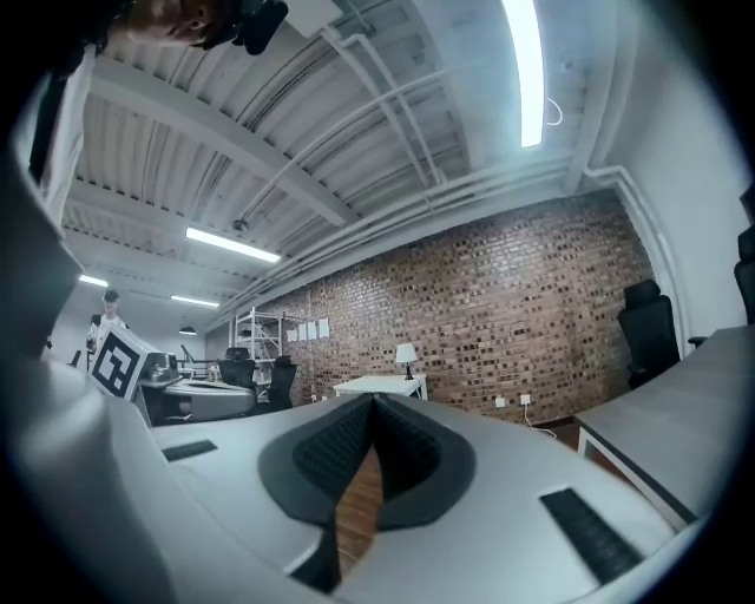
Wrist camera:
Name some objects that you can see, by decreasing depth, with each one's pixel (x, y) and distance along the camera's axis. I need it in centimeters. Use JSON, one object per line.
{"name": "white paper sheet", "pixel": [323, 326], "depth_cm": 262.3}
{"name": "black office chair", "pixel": [237, 368], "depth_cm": 195.4}
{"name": "black office chair", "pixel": [277, 396], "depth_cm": 191.3}
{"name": "white table lamp", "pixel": [406, 354], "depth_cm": 161.8}
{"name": "white desk", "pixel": [386, 383], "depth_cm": 161.0}

